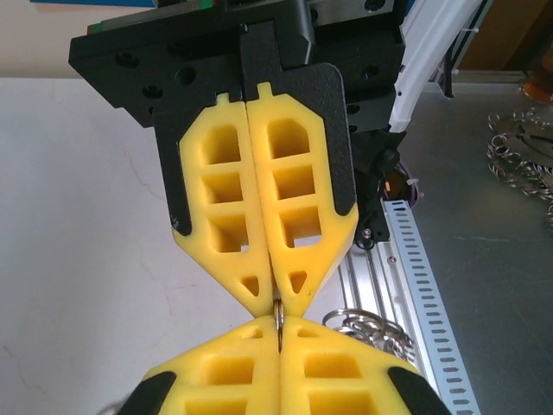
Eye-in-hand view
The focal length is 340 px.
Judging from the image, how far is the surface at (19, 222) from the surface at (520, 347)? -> 685 millimeters
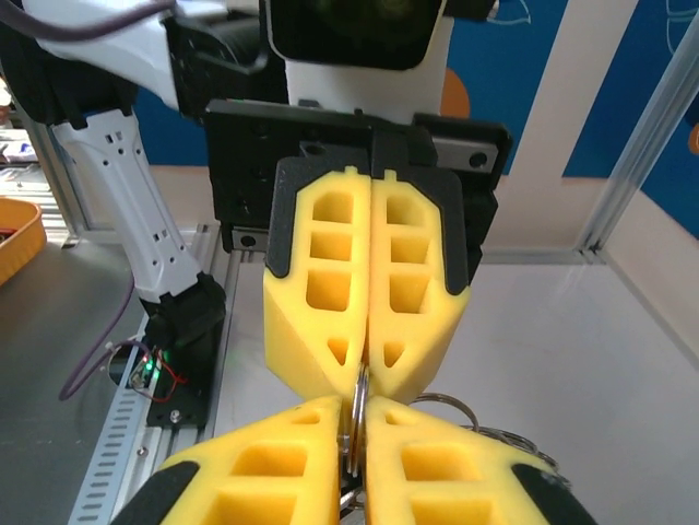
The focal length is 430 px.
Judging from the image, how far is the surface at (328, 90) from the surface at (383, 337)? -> 90 millimeters
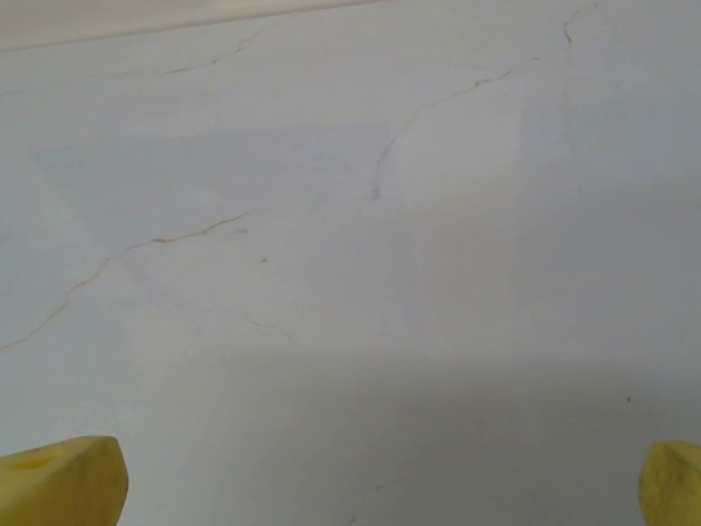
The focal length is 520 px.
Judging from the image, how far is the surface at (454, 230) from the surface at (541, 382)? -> 76 millimeters
